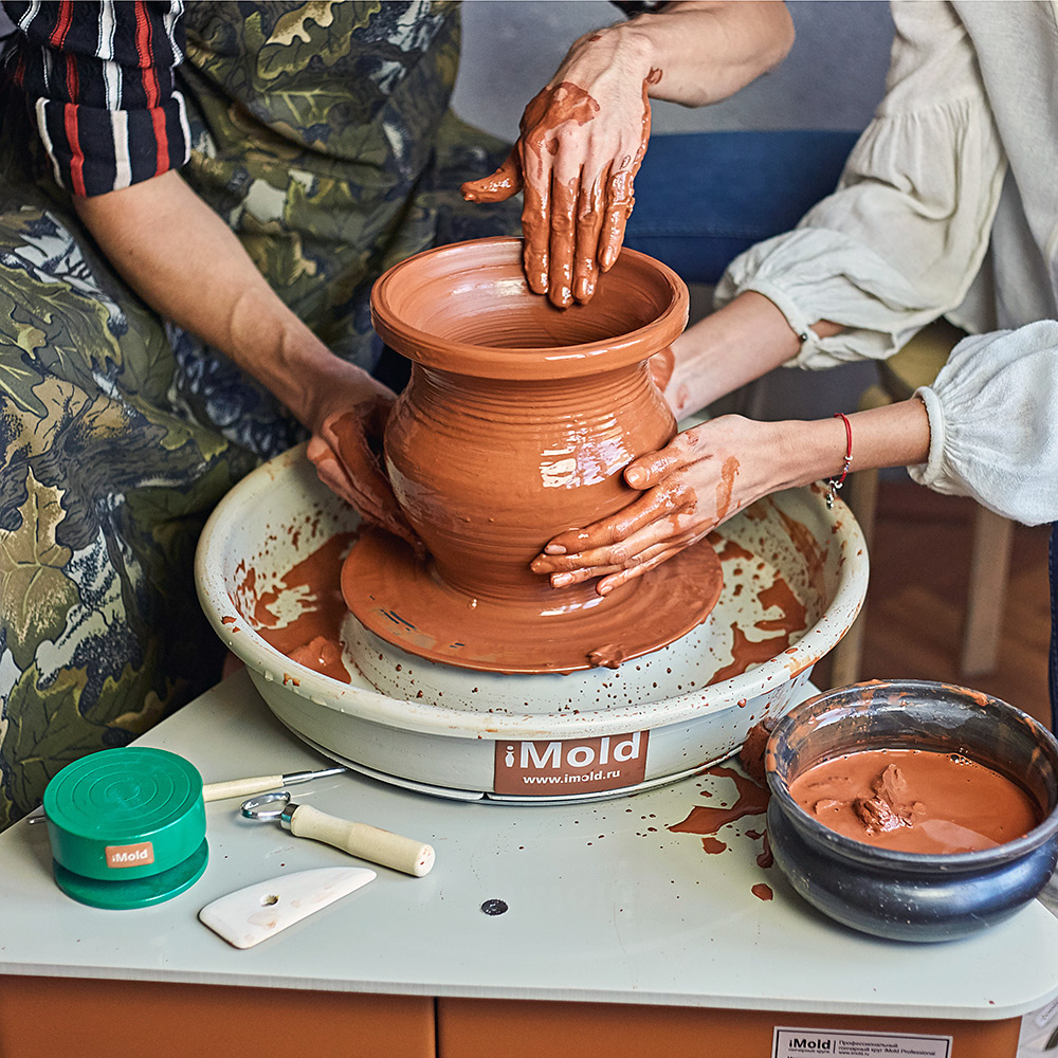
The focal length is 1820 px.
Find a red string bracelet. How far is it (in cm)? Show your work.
Position in the image: (845, 464)
Endpoints: (832, 506), (847, 416)
Apparent size = √((847 − 832)² + (506 − 416)²) = 91 px
Actual size ≈ 7.4 cm
Depth = focal length × actual size / apparent size = 1820 × 7.4 / 91 = 148.0 cm
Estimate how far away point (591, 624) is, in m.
1.359
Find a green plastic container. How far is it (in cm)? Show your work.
Position in the image: (127, 826)
Endpoints: (59, 888), (193, 767)
Apparent size = √((193 − 59)² + (888 − 767)²) = 181 px
Actual size ≈ 11.9 cm
Depth = focal length × actual size / apparent size = 1820 × 11.9 / 181 = 119.7 cm
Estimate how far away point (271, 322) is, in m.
1.565
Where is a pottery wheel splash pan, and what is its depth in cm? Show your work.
Position in the image: (534, 710)
Endpoints: (217, 631), (820, 657)
Apparent size = √((820 − 217)² + (657 − 631)²) = 604 px
Actual size ≈ 43.7 cm
Depth = focal length × actual size / apparent size = 1820 × 43.7 / 604 = 131.7 cm
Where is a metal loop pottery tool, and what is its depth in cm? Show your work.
Position in the image: (344, 833)
Endpoints: (244, 801), (433, 864)
Apparent size = √((433 − 244)² + (864 − 801)²) = 199 px
Actual size ≈ 13.5 cm
Depth = focal length × actual size / apparent size = 1820 × 13.5 / 199 = 123.5 cm
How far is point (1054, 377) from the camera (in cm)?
137.3
